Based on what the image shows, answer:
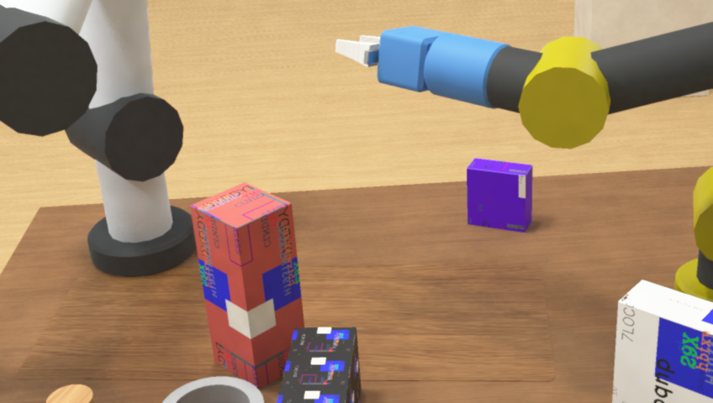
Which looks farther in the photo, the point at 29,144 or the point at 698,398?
the point at 29,144

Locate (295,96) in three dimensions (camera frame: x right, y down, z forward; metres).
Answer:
(-0.221, -0.382, 3.708)

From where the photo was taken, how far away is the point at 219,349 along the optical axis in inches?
42.24

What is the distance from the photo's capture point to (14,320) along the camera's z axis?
3.919 ft

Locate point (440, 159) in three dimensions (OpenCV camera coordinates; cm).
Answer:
(25.7, -13.0, 314.3)

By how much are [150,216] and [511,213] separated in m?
0.451

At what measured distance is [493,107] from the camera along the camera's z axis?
3.293ft

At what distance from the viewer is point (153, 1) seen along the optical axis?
196.52 inches

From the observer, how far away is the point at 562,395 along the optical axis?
39.62 inches

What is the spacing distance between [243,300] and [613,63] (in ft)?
1.359

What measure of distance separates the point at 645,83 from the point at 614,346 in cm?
29.6

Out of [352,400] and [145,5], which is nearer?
[352,400]

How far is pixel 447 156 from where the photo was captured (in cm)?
315.6

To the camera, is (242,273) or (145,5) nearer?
(242,273)

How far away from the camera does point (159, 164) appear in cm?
122.7

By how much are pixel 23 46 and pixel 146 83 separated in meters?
0.324

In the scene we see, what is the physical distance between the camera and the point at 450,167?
3085 mm

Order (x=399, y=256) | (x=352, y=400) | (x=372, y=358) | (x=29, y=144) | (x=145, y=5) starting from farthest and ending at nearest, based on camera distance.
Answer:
(x=29, y=144), (x=399, y=256), (x=145, y=5), (x=372, y=358), (x=352, y=400)

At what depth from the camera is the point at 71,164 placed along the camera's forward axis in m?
3.292

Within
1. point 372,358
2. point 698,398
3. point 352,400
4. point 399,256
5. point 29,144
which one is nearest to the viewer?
point 698,398

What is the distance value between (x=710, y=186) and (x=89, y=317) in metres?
0.705

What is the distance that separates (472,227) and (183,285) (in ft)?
1.233

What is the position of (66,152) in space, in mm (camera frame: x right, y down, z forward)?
(-956, -162, 3381)
